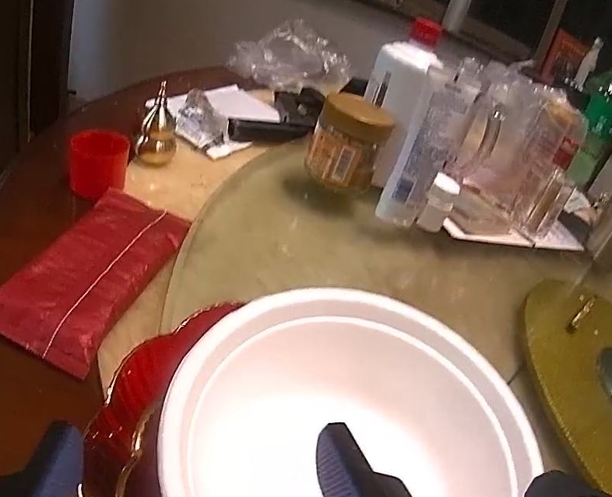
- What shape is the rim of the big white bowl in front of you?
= Round
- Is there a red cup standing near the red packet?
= Yes, a red cup stands just behind the red packet.
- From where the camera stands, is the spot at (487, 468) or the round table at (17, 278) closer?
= spot at (487, 468)
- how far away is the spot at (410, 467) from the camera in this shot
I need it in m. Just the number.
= 0.19
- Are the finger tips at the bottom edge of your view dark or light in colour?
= They are dark.
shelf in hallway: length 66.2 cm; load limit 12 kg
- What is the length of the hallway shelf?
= 66.2 cm
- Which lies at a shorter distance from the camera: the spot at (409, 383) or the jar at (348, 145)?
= spot at (409, 383)
